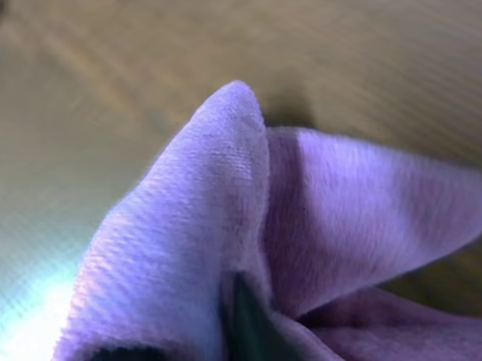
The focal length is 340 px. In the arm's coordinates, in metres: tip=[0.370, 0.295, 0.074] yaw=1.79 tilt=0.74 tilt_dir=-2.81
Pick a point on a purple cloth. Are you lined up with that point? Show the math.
Purple cloth: pixel (301, 206)
Going straight down, the gripper lands at: (199, 296)
Offset right in the picture ≈ 0.042 m
Offset up in the picture ≈ 0.039 m
Picture right, in the arm's axes = (cos(yaw), sin(yaw)) = (cos(1.79), sin(1.79)) = (-0.217, 0.976)
Picture up, in the arm's axes = (-sin(yaw), cos(yaw)) = (-0.976, -0.217)
Move = offset right × picture right + offset up × picture up = 0.042 × (-0.217, 0.976) + 0.039 × (-0.976, -0.217) = (-0.047, 0.033) m
Target = tip + move = (0.370, 0.295) + (-0.047, 0.033) = (0.323, 0.328) m
Distance to move = √((-0.047)² + 0.033²) = 0.057 m
Lined up (within 0.02 m)? 0.057 ≥ 0.02, so no
